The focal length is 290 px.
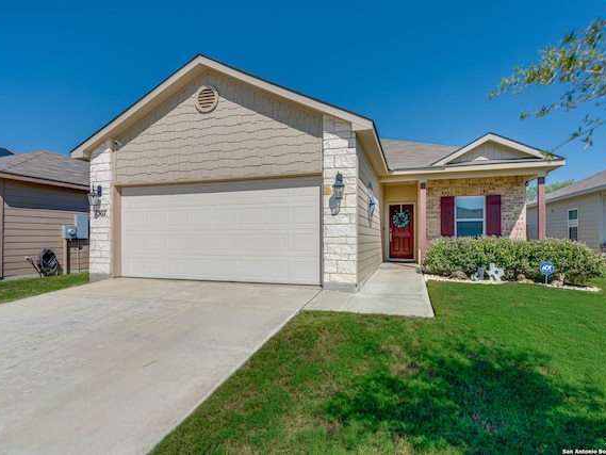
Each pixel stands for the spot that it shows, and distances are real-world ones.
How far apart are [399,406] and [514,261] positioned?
6.39 m

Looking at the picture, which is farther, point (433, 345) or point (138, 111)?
point (138, 111)

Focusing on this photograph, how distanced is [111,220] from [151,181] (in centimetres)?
144

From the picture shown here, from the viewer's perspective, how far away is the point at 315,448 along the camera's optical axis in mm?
1876

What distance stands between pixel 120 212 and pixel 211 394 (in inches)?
260

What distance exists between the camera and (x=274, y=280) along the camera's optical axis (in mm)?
6325

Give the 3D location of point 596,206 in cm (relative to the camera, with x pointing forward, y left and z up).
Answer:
(1096, -1159, 85)

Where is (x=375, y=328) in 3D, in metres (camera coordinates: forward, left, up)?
(3.73, -0.95, -1.31)

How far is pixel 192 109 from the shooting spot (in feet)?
22.4

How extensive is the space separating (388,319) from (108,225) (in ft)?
23.0

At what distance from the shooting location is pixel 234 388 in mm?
2549

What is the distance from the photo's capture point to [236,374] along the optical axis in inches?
109

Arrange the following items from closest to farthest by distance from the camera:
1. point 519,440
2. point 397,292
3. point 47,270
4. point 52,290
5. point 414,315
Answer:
point 519,440 → point 414,315 → point 397,292 → point 52,290 → point 47,270

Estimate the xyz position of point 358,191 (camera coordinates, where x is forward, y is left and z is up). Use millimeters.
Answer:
(5897, -1153, 748)

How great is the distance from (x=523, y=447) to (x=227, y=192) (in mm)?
6219

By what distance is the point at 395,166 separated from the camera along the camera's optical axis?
954 cm

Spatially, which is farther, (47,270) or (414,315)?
(47,270)

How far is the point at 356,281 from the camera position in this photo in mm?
5738

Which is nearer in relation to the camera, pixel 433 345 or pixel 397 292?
pixel 433 345

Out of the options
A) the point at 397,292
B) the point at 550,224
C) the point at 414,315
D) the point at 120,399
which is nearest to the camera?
the point at 120,399

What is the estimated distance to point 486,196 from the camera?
923 centimetres

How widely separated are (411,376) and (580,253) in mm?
6413

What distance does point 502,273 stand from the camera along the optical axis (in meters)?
6.82
